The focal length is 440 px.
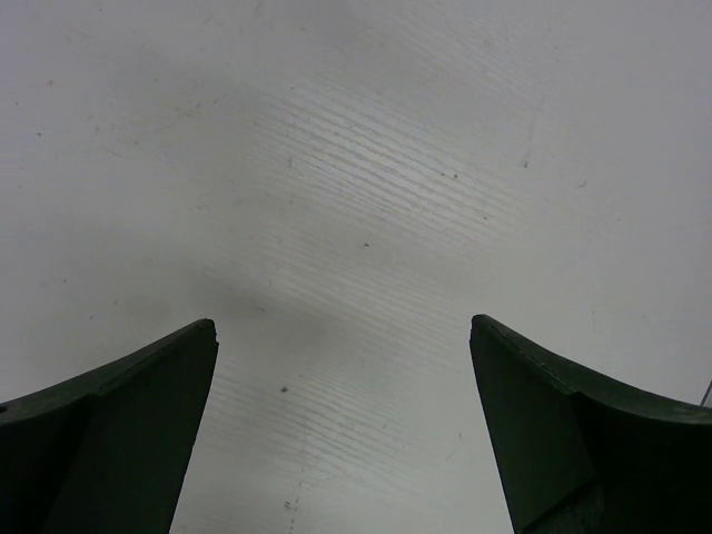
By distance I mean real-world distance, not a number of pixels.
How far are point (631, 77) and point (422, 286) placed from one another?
16.9 centimetres

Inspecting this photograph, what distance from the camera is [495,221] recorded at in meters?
0.241

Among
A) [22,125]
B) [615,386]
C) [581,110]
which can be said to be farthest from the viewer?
[581,110]

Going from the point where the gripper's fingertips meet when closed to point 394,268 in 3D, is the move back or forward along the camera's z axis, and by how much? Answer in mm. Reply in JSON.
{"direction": "forward", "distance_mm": 85}

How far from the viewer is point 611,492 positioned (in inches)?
2.58

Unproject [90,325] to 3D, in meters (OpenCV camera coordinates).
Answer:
(-0.130, 0.027, 0.212)

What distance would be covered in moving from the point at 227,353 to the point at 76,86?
0.144m

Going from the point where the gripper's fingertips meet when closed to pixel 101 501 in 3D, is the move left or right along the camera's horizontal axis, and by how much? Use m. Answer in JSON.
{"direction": "left", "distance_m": 0.044}

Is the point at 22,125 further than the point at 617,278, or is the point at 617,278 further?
the point at 617,278

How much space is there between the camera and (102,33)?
0.201 meters

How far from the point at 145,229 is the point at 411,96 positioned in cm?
14.9

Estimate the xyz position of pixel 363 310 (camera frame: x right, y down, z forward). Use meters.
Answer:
(0.003, 0.022, 0.233)

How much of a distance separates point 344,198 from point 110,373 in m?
0.150

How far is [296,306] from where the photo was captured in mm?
227

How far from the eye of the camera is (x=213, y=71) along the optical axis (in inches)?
8.26

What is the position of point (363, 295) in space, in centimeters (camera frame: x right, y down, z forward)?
(0.3, 1.3, 23.2)

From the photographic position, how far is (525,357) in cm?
10.2

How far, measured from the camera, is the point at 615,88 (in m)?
0.245

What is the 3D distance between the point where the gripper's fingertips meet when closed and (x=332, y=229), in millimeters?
87

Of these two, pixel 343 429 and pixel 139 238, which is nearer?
pixel 139 238

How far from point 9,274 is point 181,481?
152mm

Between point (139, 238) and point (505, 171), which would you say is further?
point (505, 171)

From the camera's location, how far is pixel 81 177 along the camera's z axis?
0.205m

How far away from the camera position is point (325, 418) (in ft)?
0.773

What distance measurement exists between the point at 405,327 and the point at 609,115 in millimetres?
167

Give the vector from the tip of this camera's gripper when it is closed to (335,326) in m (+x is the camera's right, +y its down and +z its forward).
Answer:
(-0.007, 0.010, 0.082)

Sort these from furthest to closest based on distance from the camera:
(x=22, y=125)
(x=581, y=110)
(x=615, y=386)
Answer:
1. (x=581, y=110)
2. (x=22, y=125)
3. (x=615, y=386)
